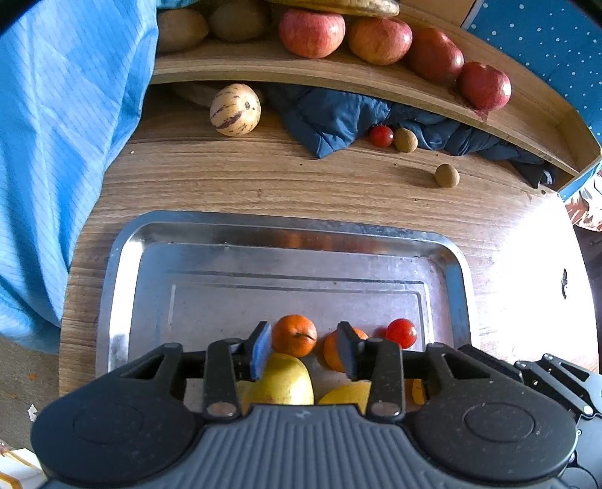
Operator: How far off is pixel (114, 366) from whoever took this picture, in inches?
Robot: 6.1
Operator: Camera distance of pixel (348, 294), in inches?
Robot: 8.4
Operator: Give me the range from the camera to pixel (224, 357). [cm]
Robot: 8.4
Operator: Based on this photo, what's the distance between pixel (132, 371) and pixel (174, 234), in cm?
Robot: 14.9
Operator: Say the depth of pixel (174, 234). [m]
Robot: 0.201
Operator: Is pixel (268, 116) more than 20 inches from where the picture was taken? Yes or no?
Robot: No
